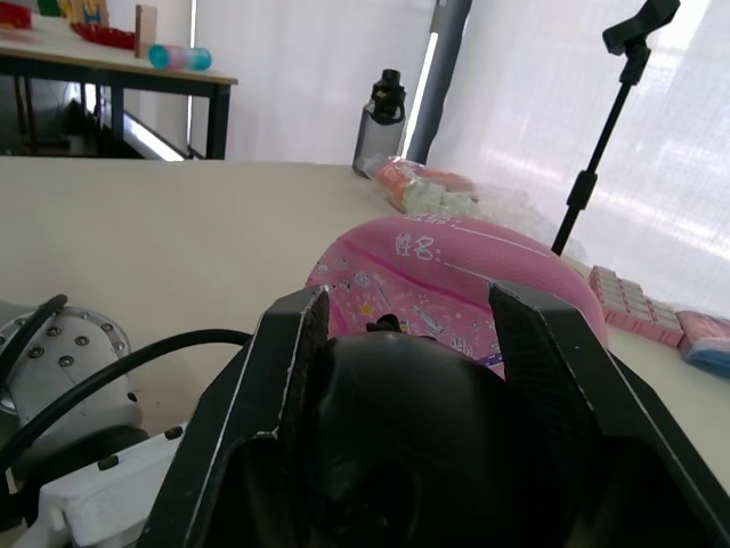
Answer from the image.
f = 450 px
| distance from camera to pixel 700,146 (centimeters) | 71.1 |
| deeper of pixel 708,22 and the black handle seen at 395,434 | pixel 708,22 |
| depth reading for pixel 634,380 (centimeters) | 6.2 |
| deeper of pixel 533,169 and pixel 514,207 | pixel 533,169 |
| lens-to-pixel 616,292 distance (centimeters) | 61.6 |
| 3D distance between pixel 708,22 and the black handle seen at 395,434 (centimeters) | 91.8 |
